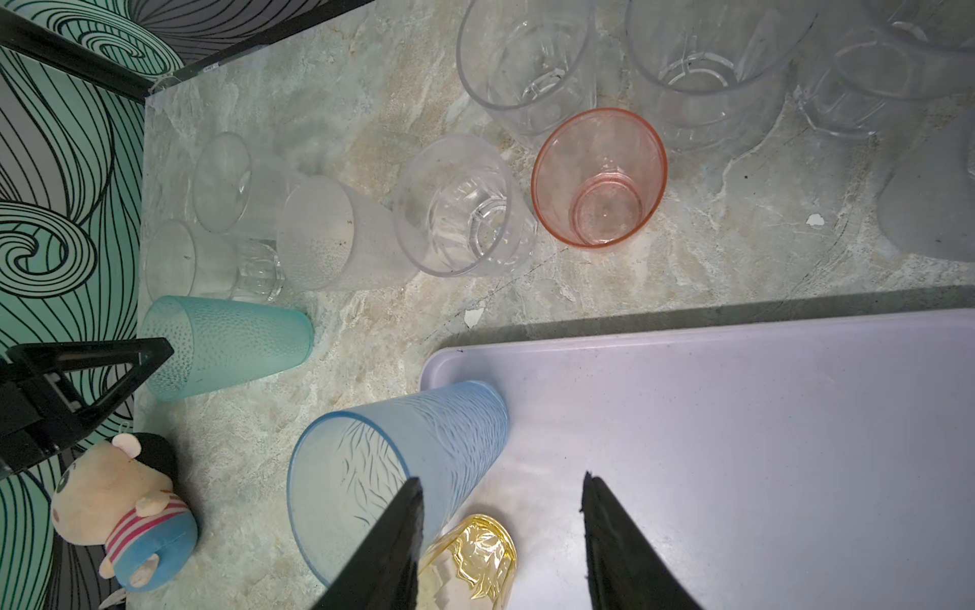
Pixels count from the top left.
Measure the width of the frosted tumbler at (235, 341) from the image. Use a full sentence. The width across the frosted tumbler at (235, 341) works out to 2.8 in.
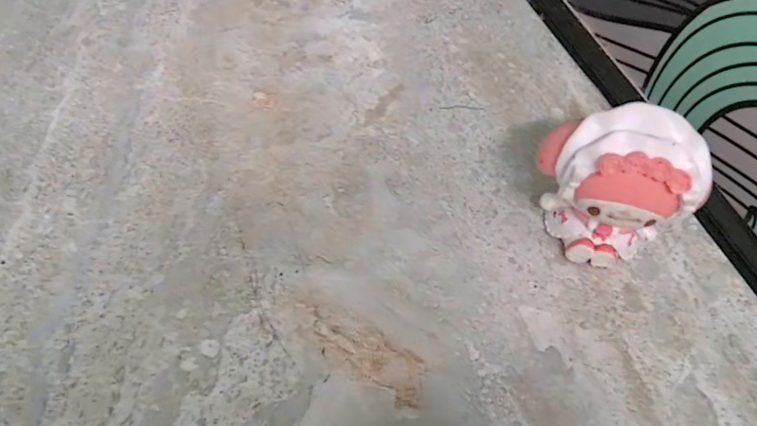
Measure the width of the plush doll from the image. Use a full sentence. The width across the plush doll works out to 1.7 in.
